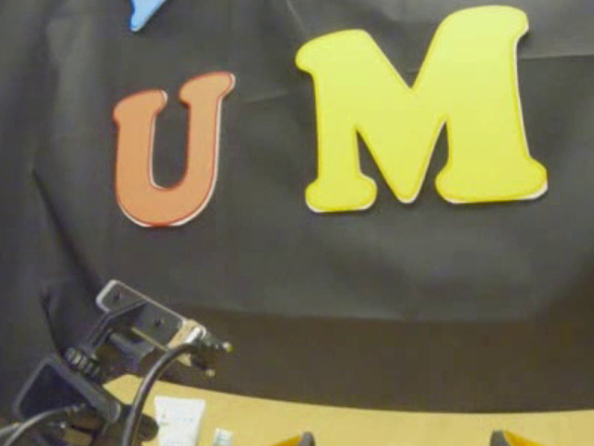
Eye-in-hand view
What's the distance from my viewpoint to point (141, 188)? Close to 89.2 centimetres.
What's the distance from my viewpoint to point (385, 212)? Close to 64.4 centimetres.
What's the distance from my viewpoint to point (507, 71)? Close to 54.8 centimetres.
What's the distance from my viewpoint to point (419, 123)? Close to 61.5 centimetres.
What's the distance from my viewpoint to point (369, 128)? Close to 65.5 centimetres.
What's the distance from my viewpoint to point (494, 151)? Close to 56.1 centimetres.
